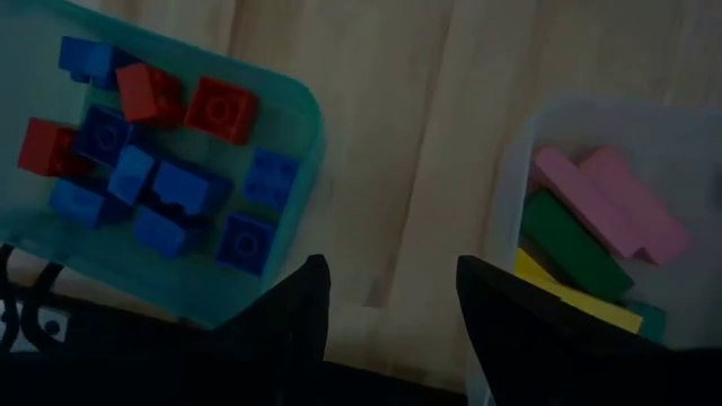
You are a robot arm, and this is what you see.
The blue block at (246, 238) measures 30 mm across.
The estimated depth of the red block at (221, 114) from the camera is 220 mm.
